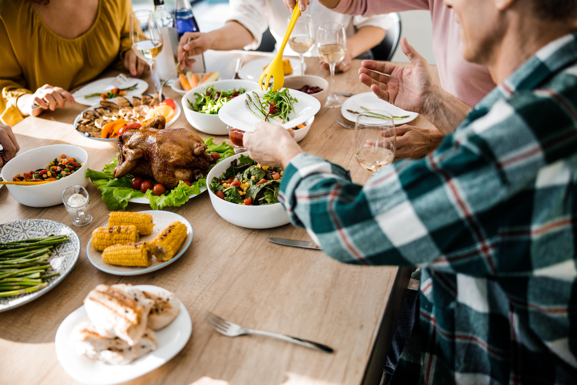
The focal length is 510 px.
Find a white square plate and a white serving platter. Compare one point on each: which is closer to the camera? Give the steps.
White square plate: at (248, 118), depth ≈ 108.3 cm
White serving platter: at (113, 101), depth ≈ 140.3 cm
Compare the depths: 108.3 < 140.3
Closer to the camera: white square plate
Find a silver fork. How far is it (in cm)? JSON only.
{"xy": [241, 331], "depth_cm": 76.1}
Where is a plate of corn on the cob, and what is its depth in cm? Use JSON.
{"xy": [139, 241], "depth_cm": 93.1}
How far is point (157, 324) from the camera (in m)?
0.753
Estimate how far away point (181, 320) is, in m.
0.768
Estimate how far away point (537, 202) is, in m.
0.634
